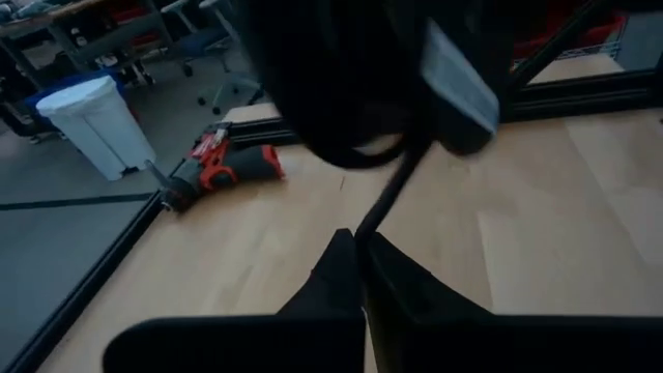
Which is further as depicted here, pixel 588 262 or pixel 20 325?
pixel 20 325

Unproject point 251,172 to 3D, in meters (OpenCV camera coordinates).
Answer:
(-0.128, -0.026, 0.522)

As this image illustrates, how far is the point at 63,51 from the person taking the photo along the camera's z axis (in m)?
2.827

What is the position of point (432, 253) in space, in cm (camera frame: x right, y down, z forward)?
(10.5, 6.8, 35.7)

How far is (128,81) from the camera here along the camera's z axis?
13.038ft

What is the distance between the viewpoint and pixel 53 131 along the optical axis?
131.98 inches

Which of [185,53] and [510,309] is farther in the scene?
[185,53]

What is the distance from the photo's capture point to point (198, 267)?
427mm

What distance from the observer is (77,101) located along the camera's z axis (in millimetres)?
1998

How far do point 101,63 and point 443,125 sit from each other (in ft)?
13.409

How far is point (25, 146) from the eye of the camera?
137.58 inches

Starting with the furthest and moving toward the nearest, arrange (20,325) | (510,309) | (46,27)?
(46,27) → (20,325) → (510,309)

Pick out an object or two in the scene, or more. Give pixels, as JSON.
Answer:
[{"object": "cable", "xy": [388, 202]}]

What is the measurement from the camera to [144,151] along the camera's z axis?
2461 mm

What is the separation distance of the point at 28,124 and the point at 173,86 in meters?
1.415

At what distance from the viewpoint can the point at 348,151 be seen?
81 millimetres

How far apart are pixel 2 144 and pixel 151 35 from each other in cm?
210.0

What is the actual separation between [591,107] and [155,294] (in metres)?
0.628
